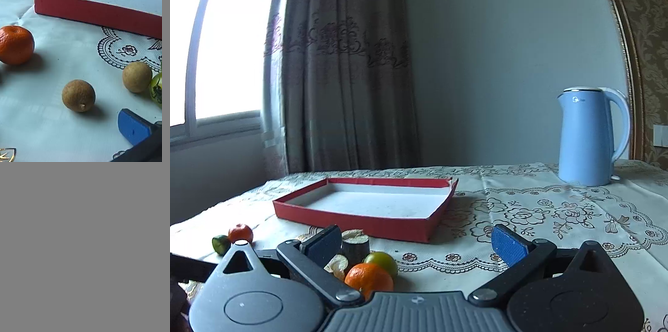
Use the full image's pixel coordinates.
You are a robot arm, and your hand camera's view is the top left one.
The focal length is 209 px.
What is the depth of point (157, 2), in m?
0.359
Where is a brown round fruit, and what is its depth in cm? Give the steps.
Pixel: (78, 96)
Endpoints: (61, 96), (95, 96)
Size in pixels = 95 - 61 = 34 px
Actual size: about 2.7 cm
Distance = focal length * actual size / size in pixels = 209 * 2.7 / 34 = 16.6 cm
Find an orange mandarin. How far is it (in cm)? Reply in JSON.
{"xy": [13, 44], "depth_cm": 20.2}
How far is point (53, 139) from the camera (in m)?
0.142
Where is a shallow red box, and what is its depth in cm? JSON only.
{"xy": [137, 20], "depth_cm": 24.8}
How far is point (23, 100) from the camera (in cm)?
17.6
